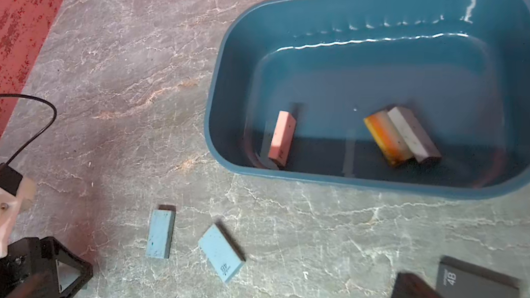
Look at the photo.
If the pink eraser near (280,136) were nudged slightly leftward in the image, would it get farther sideways from the grey-and-white block near (413,136)?
Answer:
Yes
Rotate the picture so its right edge becomes the top. Is the pink eraser near (280,136) now above or below the grey-and-white block near (413,136)?
Answer:
Below
